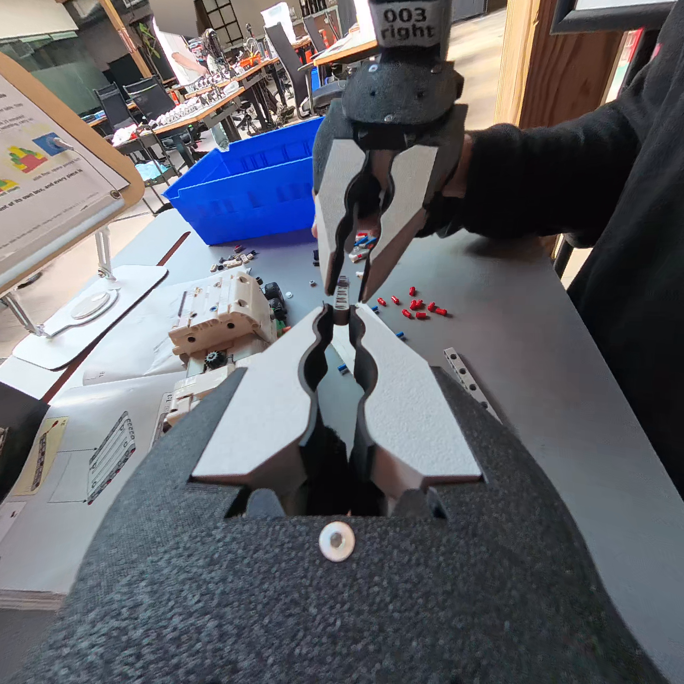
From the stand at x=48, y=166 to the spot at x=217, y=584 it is 550 mm.
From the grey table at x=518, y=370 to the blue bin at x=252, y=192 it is 423 mm.
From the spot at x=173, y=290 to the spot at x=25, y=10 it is 8459 mm.
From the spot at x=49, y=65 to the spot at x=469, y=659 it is 8364 mm.
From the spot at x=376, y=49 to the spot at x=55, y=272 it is 3506 mm.
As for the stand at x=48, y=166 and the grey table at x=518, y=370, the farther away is the stand.
